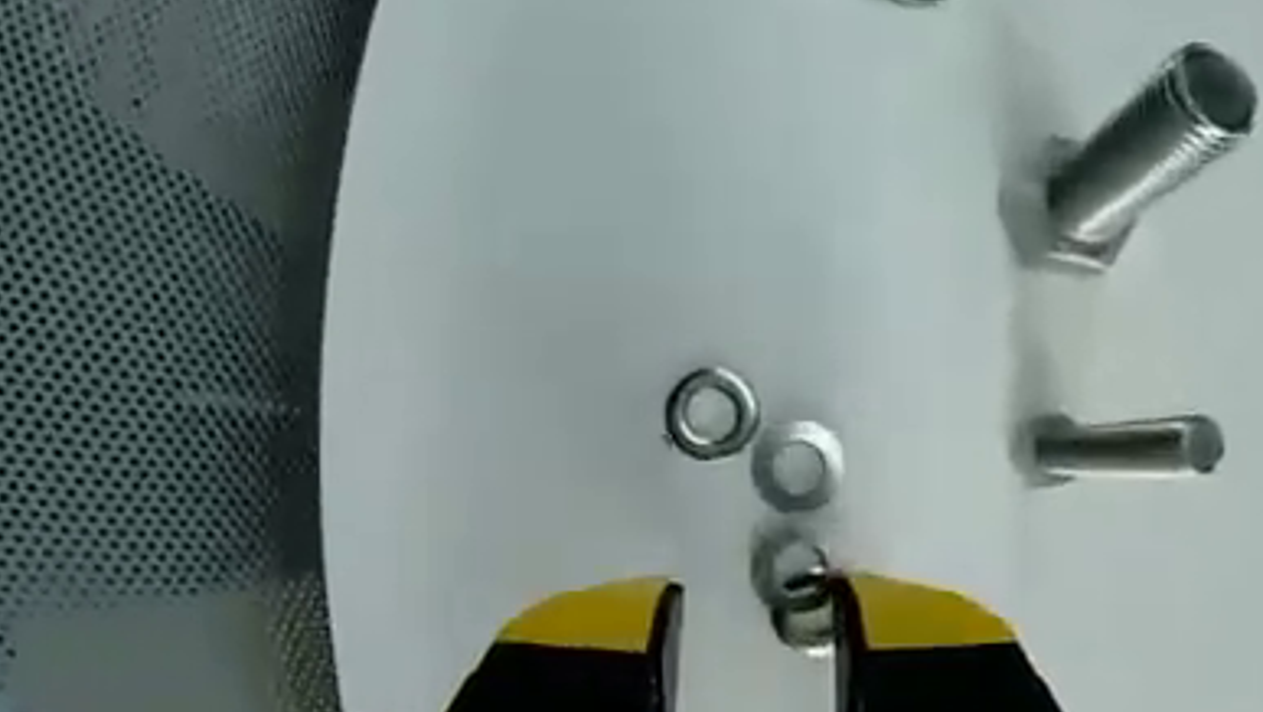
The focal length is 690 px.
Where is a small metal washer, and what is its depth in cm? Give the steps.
Pixel: (713, 377)
Opposite edges: (679, 448), (744, 383)
Span in the image = sqrt((744 - 679)^2 + (448 - 383)^2) = 92 px
True span ≈ 2.0 cm
Distance = focal length * true span / span in the image = 690 * 2.0 / 92 = 15.0 cm
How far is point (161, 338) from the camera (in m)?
0.142
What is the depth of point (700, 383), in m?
0.150
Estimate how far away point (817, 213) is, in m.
0.158
